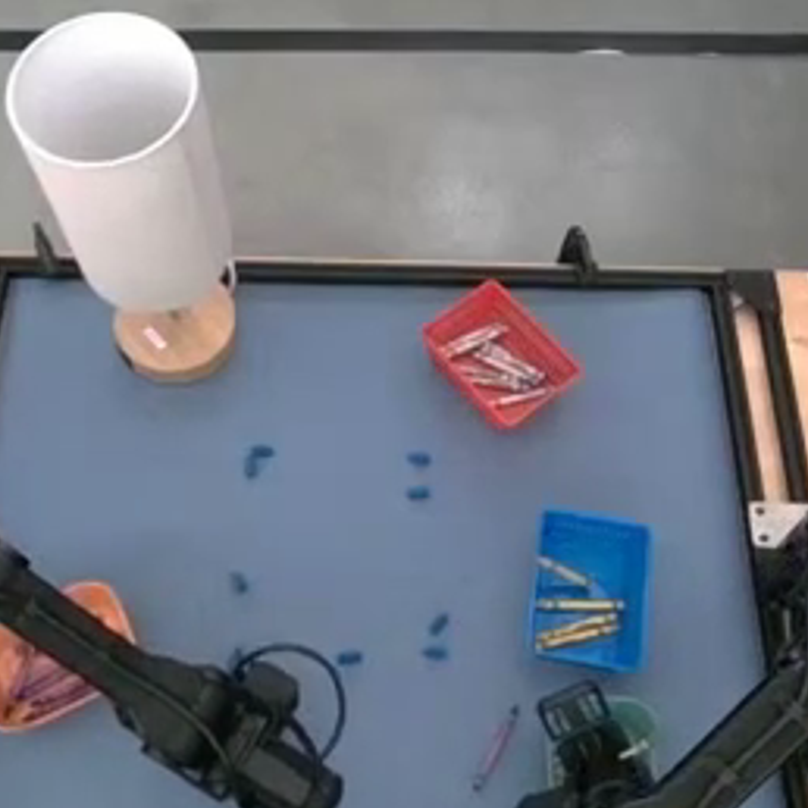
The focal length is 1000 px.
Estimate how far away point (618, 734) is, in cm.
84.3
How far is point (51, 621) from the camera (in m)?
0.684
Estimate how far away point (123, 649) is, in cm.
71.0
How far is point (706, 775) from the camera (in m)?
0.640
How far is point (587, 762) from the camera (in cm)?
83.6
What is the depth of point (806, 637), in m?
0.630
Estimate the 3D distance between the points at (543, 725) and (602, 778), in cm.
6.4
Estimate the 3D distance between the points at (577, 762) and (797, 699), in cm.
24.6
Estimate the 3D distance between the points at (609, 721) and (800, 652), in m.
0.221
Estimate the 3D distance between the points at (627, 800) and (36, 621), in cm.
41.1
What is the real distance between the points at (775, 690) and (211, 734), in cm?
38.8
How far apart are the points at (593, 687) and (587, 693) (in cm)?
0.8
